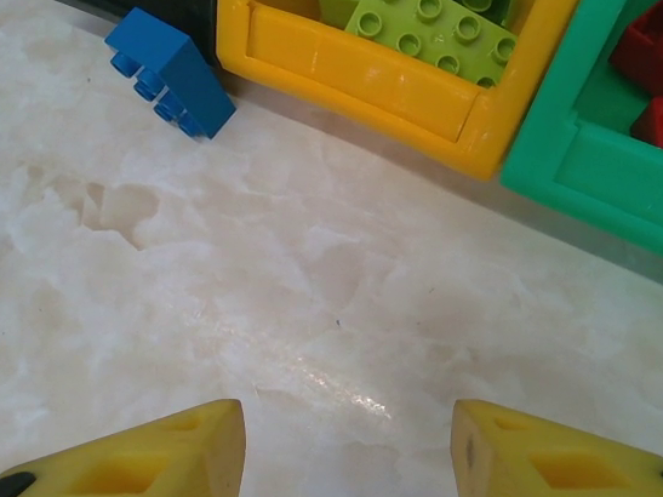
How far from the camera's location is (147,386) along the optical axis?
0.188 meters

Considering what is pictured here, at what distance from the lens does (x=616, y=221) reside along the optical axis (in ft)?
0.469

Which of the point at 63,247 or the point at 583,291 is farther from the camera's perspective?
the point at 63,247

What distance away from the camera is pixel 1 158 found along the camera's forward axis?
0.786ft

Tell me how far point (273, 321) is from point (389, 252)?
53 millimetres

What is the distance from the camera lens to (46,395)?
19.5 centimetres

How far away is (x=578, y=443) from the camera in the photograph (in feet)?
0.231

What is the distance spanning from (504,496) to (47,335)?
20.0cm

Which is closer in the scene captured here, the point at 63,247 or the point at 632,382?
the point at 632,382

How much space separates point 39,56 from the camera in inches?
10.16

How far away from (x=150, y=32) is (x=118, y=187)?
73 mm

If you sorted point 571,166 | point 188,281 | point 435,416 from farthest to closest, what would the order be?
point 188,281 → point 435,416 → point 571,166

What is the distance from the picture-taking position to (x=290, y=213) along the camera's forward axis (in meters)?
0.201

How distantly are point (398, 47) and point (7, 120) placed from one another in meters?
0.206

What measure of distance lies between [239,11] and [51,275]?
0.139 m

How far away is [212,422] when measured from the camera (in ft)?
0.260

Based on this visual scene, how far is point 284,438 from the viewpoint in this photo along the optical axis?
17.3 centimetres

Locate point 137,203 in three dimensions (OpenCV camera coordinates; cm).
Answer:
(-8.7, -2.1, 21.6)

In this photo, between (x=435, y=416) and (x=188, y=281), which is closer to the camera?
(x=435, y=416)

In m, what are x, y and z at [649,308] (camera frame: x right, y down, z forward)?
(0.112, 0.021, 0.163)

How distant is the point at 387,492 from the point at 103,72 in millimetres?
236

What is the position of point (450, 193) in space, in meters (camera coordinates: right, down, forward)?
(0.048, -0.022, 0.191)

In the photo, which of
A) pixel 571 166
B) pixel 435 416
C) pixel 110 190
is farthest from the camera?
pixel 110 190
